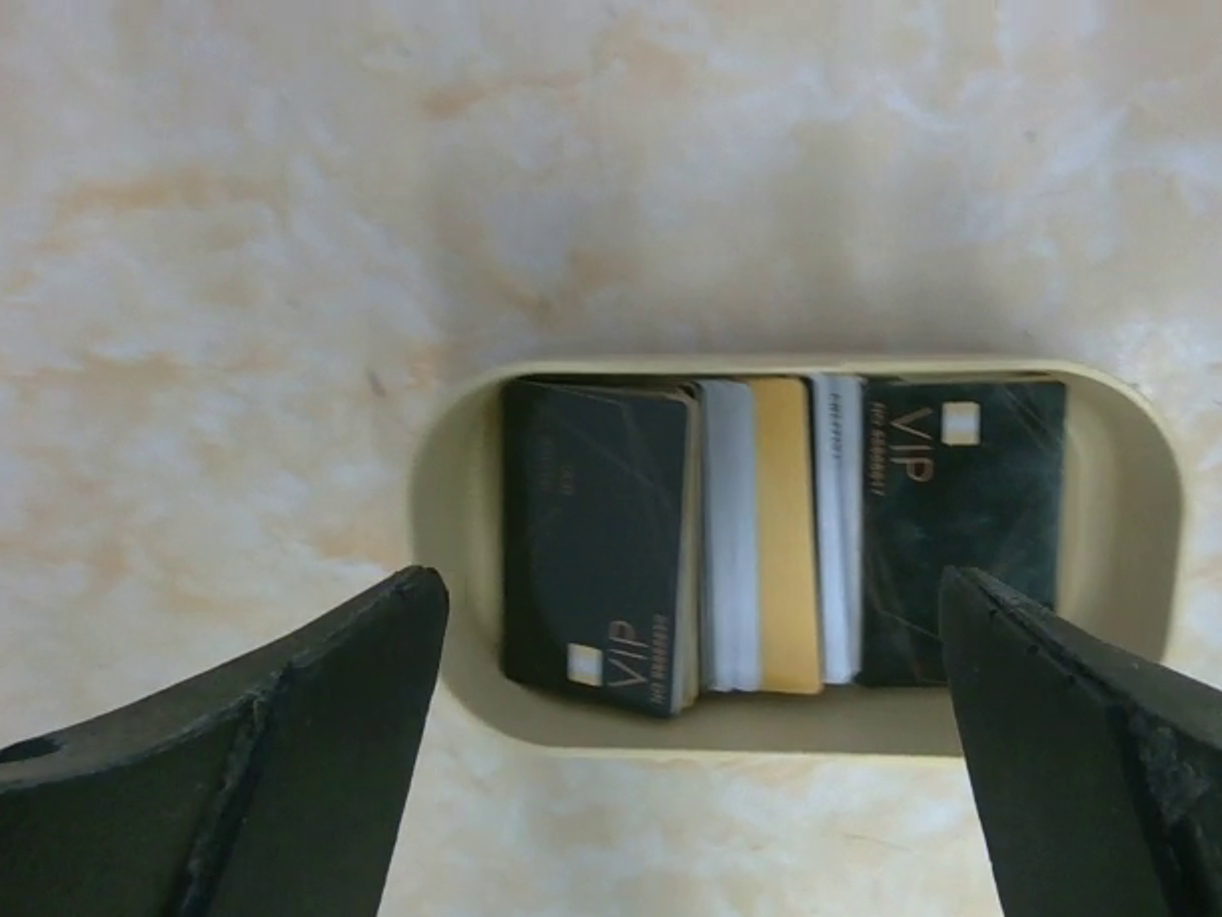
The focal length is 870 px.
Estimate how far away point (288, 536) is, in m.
0.26
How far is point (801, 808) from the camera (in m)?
0.27
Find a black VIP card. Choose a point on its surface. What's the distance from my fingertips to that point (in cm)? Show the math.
Where the fingertips would meet: at (689, 592), depth ≈ 14.9 cm
Black VIP card: at (959, 438), depth ≈ 22.1 cm
Ahead = object depth − fingertip depth = 22.1 − 14.9 = 7.2 cm
Right of the fingertips ≈ 6.9 cm
Down from the fingertips ≈ -3.0 cm
Straight-line distance = √(ahead² + right² + down²) = √(7.2² + 6.9² + (-3.0)²) = 10.4 cm
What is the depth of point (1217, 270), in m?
0.23
